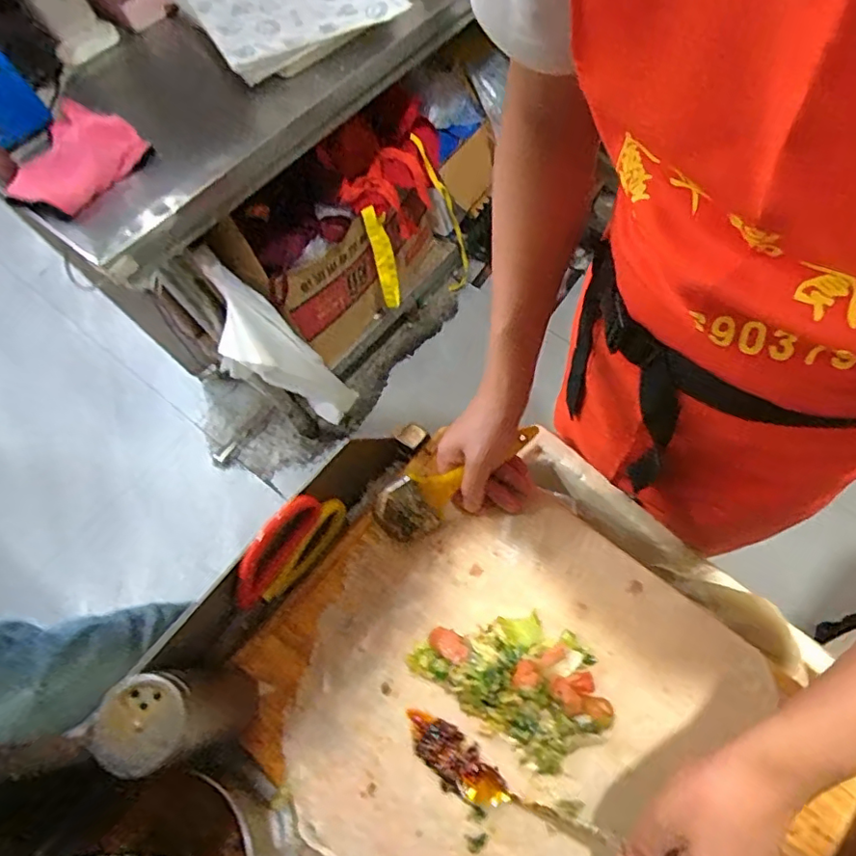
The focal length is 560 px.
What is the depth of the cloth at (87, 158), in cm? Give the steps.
Edges: (119, 115), (55, 216)
Physical size ~ 15.7 cm
Size in the image = sqrt((119 - 55)**2 + (216 - 115)**2) = 120 px
Distance = focal length * physical size / size in the image = 560 * 15.7 / 120 = 73.3 cm
